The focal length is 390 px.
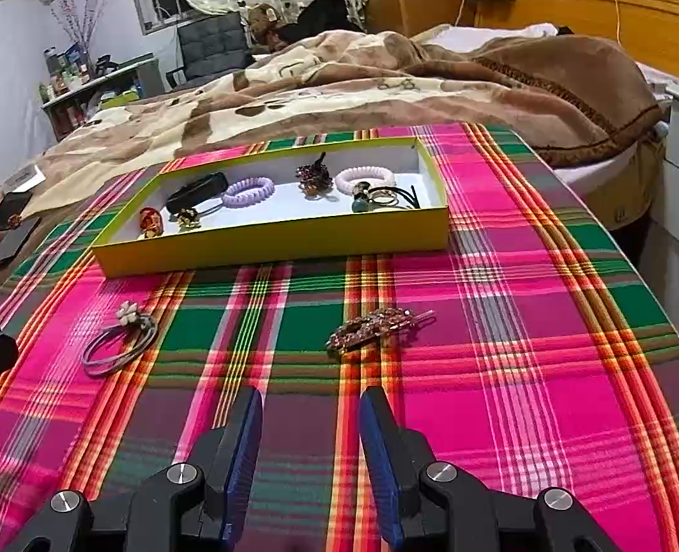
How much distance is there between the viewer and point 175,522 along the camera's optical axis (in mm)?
58

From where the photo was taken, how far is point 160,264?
282 millimetres

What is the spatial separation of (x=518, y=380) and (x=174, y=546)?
0.17 meters

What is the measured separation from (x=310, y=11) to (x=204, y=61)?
2.552ft

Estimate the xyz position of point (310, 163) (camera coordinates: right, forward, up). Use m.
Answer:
(-0.028, 0.382, 0.112)

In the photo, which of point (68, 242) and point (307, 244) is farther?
point (68, 242)

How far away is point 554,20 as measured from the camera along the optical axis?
117.2 cm

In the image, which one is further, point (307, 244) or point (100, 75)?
point (100, 75)

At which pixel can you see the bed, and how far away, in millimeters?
[374, 82], 995 millimeters

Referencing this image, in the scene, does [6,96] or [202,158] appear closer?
[202,158]

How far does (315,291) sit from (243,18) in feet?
8.58

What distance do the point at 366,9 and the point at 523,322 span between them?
8.918ft

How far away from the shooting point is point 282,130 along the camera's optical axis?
741 millimetres

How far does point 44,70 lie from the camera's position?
180.9 centimetres

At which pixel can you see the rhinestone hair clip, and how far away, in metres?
(374, 328), 0.203 metres

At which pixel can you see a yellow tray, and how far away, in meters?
(272, 248), 0.270 meters

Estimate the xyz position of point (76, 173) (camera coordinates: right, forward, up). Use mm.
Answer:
(-590, 730, 245)

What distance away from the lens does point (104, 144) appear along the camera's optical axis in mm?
924

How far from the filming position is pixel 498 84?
0.85 metres

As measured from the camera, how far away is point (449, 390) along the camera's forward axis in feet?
0.58
